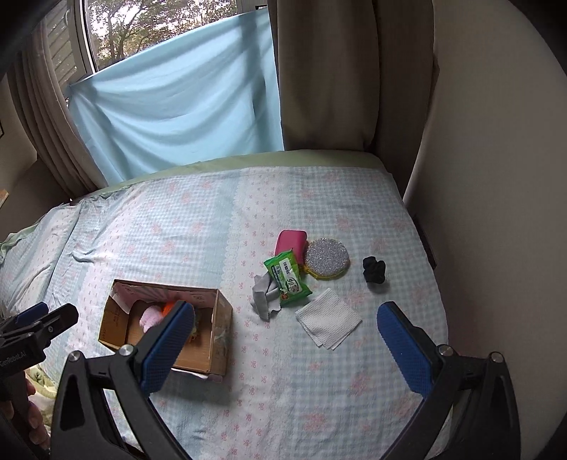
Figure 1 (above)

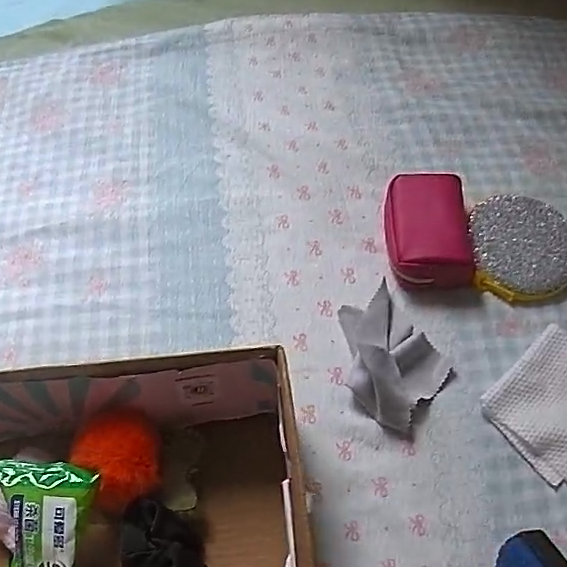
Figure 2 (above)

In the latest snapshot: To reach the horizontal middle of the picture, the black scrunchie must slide right.
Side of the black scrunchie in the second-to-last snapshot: right.
